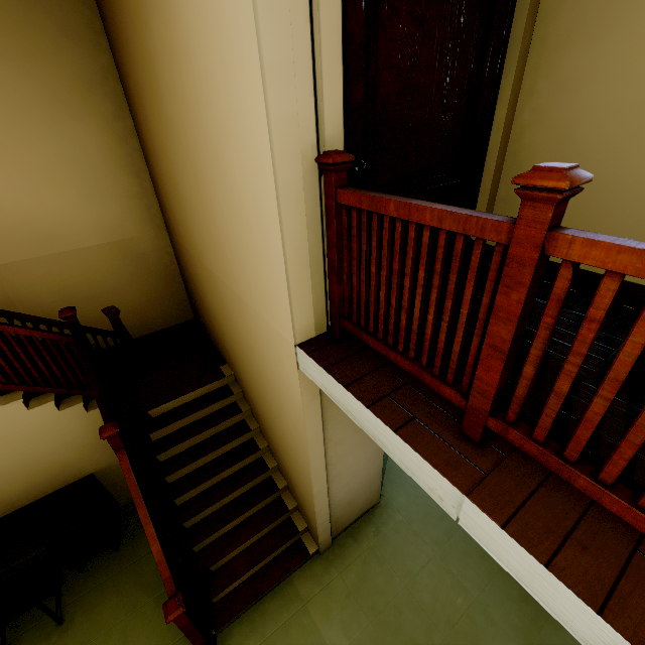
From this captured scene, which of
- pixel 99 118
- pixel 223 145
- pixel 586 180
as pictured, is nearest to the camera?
pixel 586 180

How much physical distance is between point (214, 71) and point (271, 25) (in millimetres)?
543

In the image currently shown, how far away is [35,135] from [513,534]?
5.21 m

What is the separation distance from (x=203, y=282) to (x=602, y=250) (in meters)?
3.65

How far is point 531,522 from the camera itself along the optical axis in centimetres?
113

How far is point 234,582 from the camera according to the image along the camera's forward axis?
3285 millimetres

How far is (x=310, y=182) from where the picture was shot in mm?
1681

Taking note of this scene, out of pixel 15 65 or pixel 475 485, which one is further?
pixel 15 65

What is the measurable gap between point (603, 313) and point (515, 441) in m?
0.61

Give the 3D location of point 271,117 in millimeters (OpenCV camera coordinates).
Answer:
(-227, -913, 1436)

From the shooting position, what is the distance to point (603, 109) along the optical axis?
2023 mm

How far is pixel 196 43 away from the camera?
68.7 inches

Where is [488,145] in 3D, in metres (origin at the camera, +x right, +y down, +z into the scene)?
(1.30, -1.39, 2.53)

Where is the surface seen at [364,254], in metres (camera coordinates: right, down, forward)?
(0.21, -0.35, 1.65)

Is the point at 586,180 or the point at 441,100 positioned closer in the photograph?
the point at 586,180

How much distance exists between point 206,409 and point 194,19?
3563 mm

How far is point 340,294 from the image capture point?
1.95 meters

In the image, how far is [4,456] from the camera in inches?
127

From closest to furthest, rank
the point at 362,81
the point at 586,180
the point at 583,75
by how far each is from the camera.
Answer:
the point at 586,180
the point at 362,81
the point at 583,75

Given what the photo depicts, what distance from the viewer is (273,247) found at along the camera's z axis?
6.02 ft

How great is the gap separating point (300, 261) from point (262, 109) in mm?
742

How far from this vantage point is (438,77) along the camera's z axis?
2023mm

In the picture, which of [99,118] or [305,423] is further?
[99,118]
